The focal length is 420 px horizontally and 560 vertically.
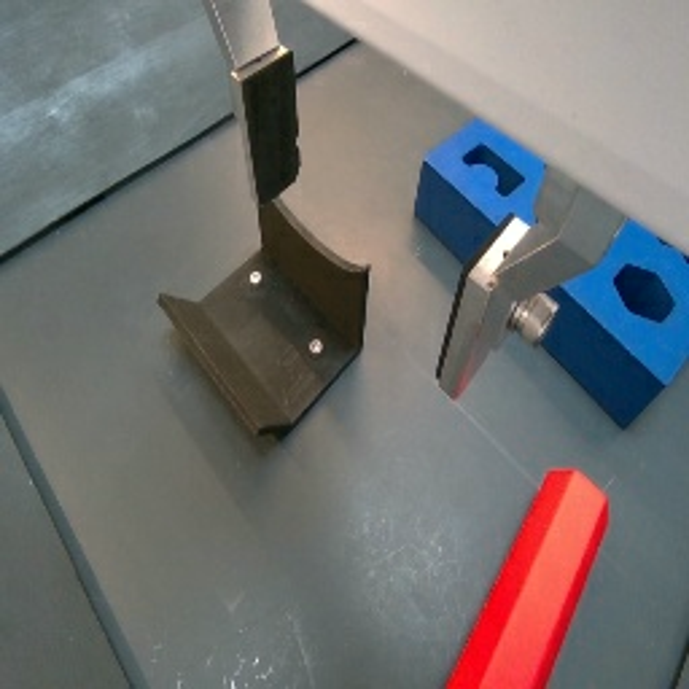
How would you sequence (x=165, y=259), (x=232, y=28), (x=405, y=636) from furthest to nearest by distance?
(x=165, y=259), (x=405, y=636), (x=232, y=28)

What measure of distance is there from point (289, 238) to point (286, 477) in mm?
140

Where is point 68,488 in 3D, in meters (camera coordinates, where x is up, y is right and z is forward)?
(-0.075, -0.186, 0.289)

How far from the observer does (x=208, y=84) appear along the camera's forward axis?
0.460 m

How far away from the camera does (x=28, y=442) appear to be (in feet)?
0.995

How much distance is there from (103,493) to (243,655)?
0.129 m

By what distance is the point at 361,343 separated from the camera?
33.6 centimetres

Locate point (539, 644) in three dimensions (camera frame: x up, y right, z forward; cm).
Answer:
(-12.0, 10.8, 22.1)

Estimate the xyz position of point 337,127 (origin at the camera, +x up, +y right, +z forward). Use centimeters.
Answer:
(18.4, 0.1, 47.5)

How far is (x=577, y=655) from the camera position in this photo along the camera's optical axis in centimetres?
25.1

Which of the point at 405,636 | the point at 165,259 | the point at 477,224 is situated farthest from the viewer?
the point at 165,259

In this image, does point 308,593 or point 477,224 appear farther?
point 477,224

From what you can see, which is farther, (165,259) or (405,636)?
(165,259)

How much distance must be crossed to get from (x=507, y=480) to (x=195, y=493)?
8.65 inches

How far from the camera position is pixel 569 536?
24.5cm

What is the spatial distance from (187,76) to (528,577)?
1.527 ft

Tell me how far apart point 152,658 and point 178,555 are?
4.5 cm

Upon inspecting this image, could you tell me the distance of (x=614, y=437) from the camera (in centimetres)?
31.5

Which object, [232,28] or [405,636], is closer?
[232,28]

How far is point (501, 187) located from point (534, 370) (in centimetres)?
13.5

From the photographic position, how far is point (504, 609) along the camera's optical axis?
233mm

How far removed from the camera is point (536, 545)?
24.6cm

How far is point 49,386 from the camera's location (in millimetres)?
323
